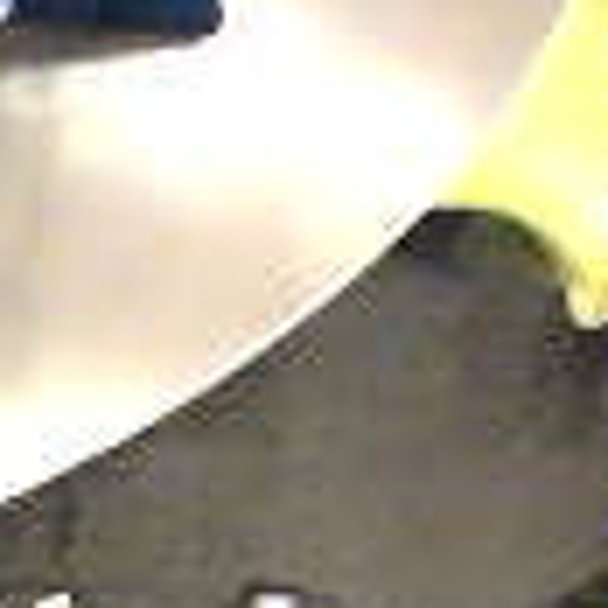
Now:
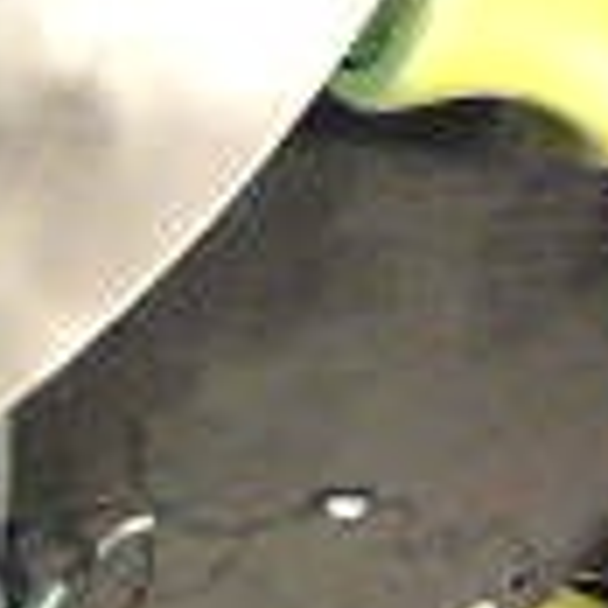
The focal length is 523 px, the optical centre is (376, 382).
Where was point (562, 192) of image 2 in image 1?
[506, 307]
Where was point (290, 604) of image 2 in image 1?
out of view
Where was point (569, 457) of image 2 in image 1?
[493, 564]
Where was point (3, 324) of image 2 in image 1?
[71, 379]
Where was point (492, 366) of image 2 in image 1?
[429, 470]
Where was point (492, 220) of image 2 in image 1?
[444, 328]
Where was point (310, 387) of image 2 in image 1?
[251, 478]
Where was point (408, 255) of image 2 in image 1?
[363, 354]
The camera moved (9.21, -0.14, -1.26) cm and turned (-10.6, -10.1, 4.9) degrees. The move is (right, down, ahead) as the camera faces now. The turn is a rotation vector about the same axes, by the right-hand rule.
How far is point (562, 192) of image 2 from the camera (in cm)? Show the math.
Match in image 1: (506, 307)
Lens distortion: too large to triangulate
Depth ≈ 130.3 cm
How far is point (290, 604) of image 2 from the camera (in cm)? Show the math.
Match in image 1: out of view, so can't triangulate
Depth ≈ 152.6 cm
